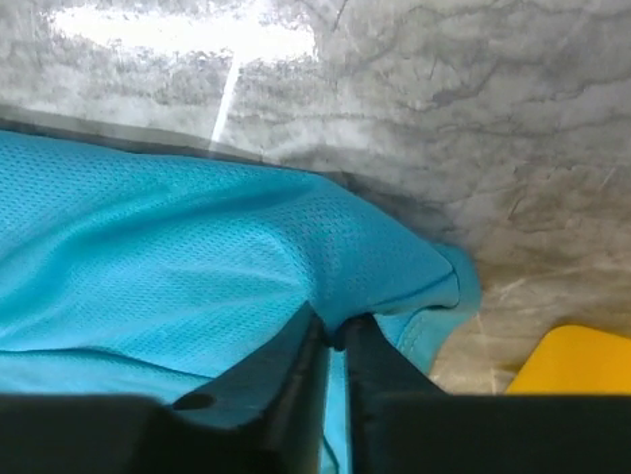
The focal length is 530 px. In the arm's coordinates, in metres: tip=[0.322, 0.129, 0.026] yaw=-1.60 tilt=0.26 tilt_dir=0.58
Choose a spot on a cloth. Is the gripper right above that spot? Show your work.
Cloth: pixel (80, 268)
Going straight down, the gripper lands at: (345, 273)
Offset right in the picture ≈ -0.076 m
Offset up in the picture ≈ 0.006 m
Picture right, in the arm's axes = (cos(yaw), sin(yaw)) = (cos(-1.60), sin(-1.60)) = (-0.029, -1.000)
Picture up, in the arm's axes = (-sin(yaw), cos(yaw)) = (1.000, -0.029)
Move = offset right × picture right + offset up × picture up = -0.076 × (-0.029, -1.000) + 0.006 × (1.000, -0.029) = (0.008, 0.076) m
Goal = tip + move = (0.322, 0.129) + (0.008, 0.076) = (0.330, 0.205) m
Distance to move = √(0.008² + 0.076²) = 0.076 m
Lined up (within 0.02 m)? 0.076 ≥ 0.02, so no
